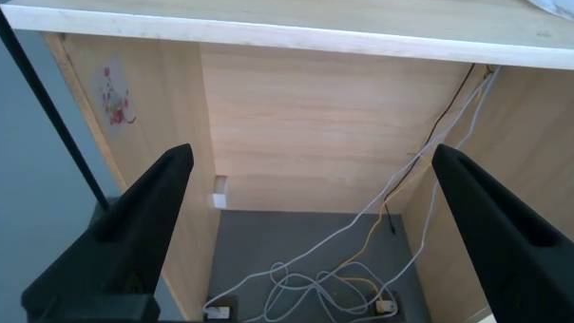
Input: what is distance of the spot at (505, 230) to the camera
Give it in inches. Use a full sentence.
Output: Relative to the camera, the spot at (505, 230) sits at a depth of 3.4 in.
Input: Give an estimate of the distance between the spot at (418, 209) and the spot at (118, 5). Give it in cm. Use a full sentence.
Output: The estimated distance from the spot at (118, 5) to the spot at (418, 209) is 106.6 cm.
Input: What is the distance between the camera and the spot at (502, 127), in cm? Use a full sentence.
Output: From the lens, the spot at (502, 127) is about 72.1 cm away.
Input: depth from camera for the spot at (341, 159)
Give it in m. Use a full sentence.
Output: Measured from the camera, the spot at (341, 159) is 1.009 m away.
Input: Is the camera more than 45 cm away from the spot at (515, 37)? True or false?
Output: false
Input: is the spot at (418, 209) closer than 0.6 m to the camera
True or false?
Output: false
